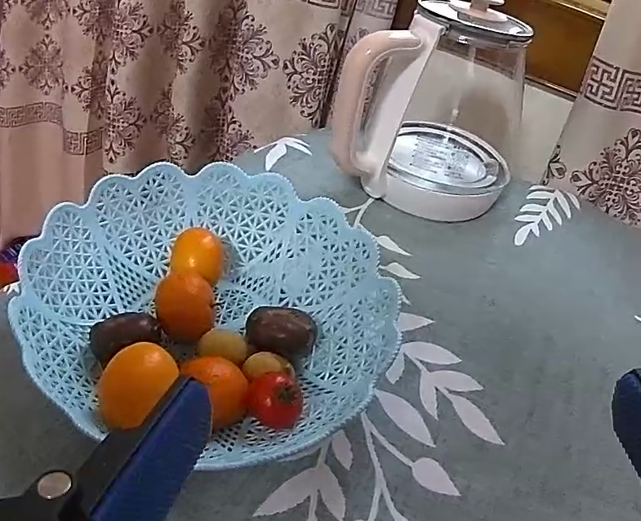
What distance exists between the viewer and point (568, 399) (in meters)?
0.293

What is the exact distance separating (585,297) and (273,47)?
51.6 cm

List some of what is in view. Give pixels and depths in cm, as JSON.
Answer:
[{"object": "red tomato", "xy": [276, 399], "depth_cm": 23.2}, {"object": "pink handle", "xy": [351, 100], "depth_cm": 38.8}, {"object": "light blue lattice basket", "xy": [303, 218], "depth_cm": 33.7}]

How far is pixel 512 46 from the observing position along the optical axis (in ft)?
1.213

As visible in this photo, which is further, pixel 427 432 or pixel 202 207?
pixel 202 207

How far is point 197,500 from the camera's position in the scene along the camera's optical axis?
217mm

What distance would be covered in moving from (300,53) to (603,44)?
1.260 ft

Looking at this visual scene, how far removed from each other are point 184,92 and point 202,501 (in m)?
0.648

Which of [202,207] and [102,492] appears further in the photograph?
[202,207]

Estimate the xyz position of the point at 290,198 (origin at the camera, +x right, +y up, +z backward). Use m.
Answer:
(-0.021, 0.042, -0.339)

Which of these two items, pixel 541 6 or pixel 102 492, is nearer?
pixel 102 492

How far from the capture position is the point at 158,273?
324mm

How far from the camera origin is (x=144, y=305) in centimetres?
30.6

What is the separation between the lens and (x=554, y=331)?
34.5 centimetres

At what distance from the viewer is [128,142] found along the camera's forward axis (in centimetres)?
81.9

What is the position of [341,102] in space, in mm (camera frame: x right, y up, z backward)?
(15, 127, -394)

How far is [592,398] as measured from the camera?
0.294 meters

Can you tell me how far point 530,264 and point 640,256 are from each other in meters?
0.151
